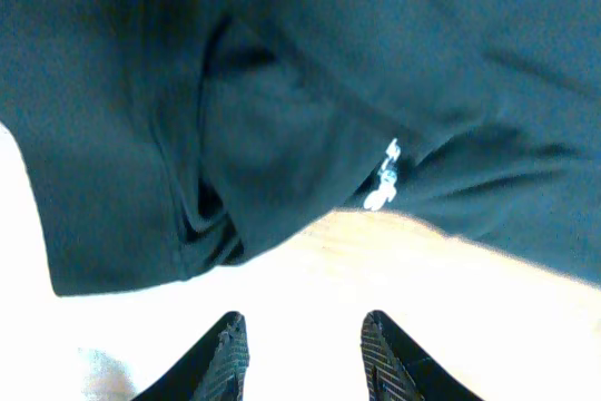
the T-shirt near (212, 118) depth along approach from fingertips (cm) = 11.1
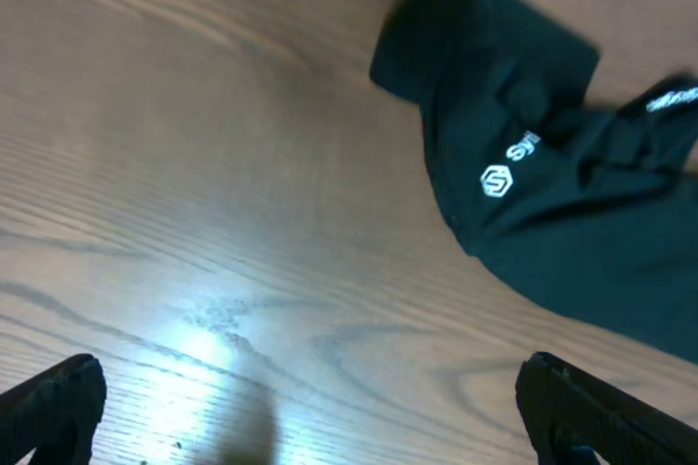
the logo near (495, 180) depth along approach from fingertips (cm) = 25.4
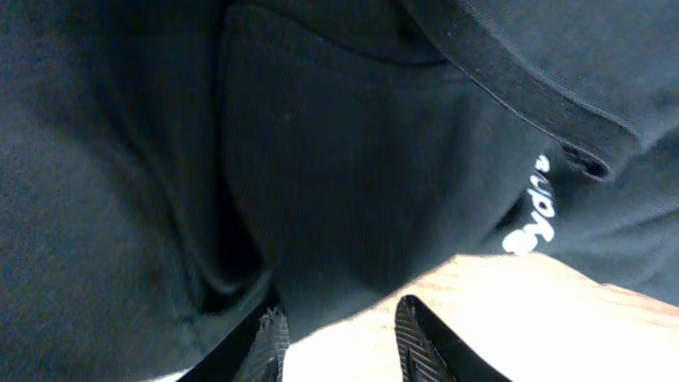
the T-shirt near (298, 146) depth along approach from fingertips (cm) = 2.5
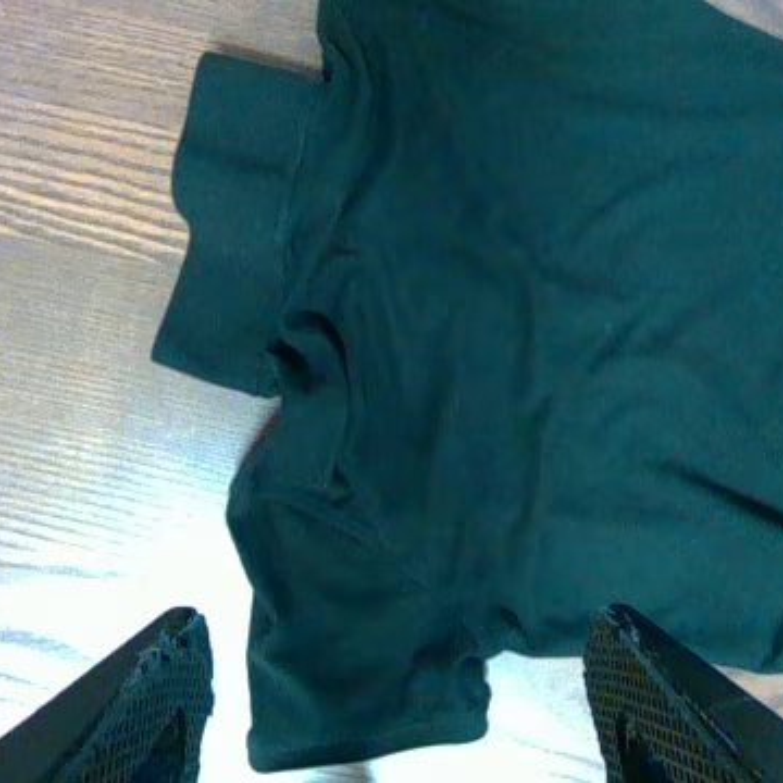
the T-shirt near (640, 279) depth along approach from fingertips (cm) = 36.3
